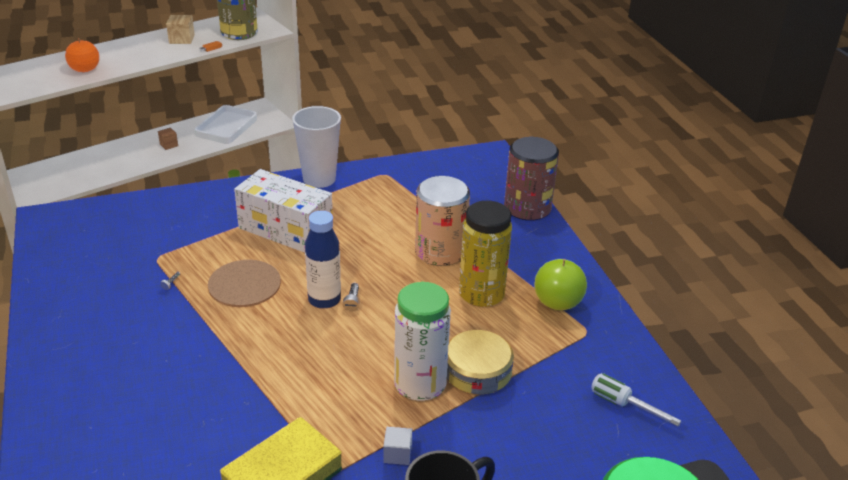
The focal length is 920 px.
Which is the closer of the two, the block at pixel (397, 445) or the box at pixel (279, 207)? block
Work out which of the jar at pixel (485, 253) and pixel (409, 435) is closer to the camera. pixel (409, 435)
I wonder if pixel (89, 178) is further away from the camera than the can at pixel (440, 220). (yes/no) yes
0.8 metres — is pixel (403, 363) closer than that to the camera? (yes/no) no
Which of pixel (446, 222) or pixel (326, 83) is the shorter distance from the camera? pixel (446, 222)
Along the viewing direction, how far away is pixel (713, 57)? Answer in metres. 3.09
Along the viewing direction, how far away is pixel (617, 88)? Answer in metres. 3.10
